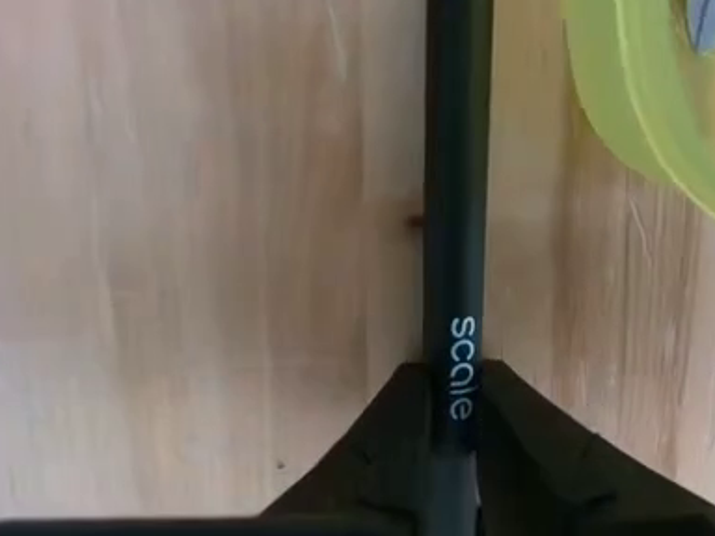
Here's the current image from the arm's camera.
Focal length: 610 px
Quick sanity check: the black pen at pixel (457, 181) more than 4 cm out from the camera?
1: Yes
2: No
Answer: 1
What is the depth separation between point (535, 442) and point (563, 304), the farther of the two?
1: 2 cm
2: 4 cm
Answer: 1
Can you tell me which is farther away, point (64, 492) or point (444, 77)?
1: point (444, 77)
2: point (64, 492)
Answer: 2
